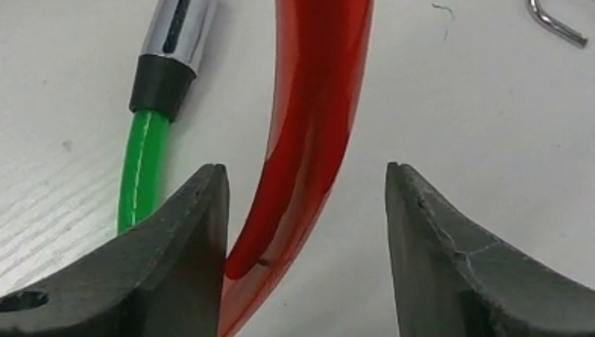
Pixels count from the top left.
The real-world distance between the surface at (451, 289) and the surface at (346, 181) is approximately 165 mm.
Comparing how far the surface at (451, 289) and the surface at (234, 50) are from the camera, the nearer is the surface at (451, 289).
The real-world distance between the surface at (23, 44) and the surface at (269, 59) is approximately 94 mm.
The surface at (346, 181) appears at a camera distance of 245 mm.
